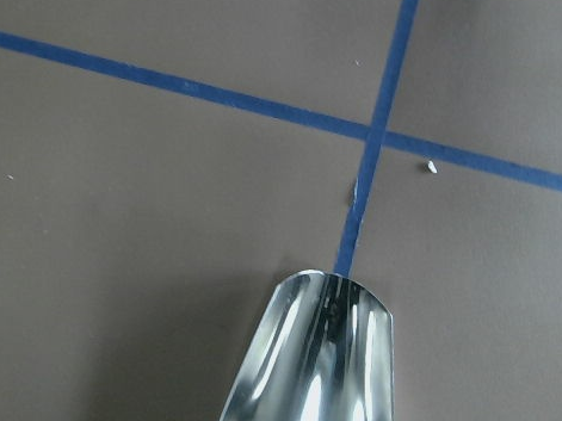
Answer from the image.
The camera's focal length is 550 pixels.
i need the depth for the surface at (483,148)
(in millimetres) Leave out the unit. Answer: 346
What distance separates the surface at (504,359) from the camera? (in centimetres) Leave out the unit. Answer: 34.3
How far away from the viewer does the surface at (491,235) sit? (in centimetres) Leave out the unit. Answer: 34.4
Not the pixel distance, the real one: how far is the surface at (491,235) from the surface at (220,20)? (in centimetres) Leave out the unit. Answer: 21.8
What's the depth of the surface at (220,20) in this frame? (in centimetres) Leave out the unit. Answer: 34.9
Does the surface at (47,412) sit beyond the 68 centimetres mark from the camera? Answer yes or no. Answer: no
